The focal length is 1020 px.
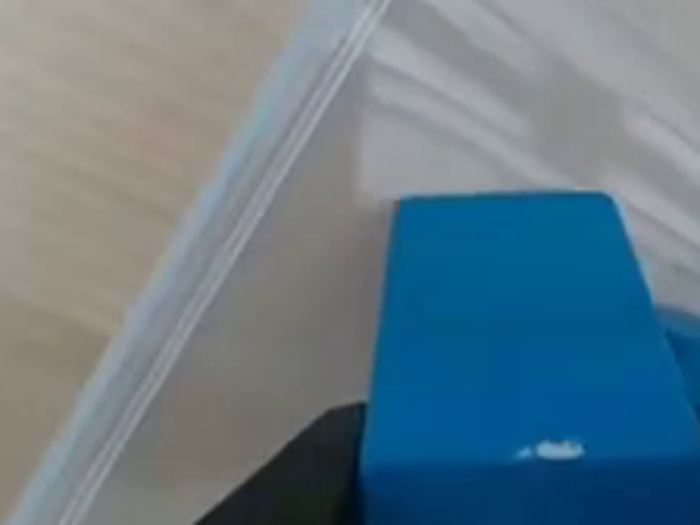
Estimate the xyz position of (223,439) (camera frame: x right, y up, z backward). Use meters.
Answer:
(-0.017, -0.025, -0.142)

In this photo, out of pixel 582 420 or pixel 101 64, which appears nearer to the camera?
pixel 582 420

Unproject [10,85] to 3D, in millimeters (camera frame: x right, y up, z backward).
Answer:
(-44, 23, -135)

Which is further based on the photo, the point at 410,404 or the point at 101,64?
the point at 101,64

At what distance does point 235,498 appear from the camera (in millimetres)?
85

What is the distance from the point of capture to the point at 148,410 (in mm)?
141

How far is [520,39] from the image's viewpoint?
142 mm

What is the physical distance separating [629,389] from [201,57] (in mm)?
74

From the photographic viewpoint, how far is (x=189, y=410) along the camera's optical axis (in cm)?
14.2

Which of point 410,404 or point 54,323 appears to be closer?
point 410,404

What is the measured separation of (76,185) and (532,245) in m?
0.06

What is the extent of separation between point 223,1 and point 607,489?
84 millimetres

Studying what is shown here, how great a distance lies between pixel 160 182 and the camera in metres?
0.14

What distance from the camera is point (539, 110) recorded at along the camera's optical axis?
14.3cm

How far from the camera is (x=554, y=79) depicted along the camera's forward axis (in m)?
0.14

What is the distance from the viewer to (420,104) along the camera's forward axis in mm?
141

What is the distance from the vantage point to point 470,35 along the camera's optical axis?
0.14 m

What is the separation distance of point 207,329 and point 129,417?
0.02 m

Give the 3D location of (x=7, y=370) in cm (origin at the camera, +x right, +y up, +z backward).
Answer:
(-4.6, -1.5, -13.9)

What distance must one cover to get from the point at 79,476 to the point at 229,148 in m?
0.05
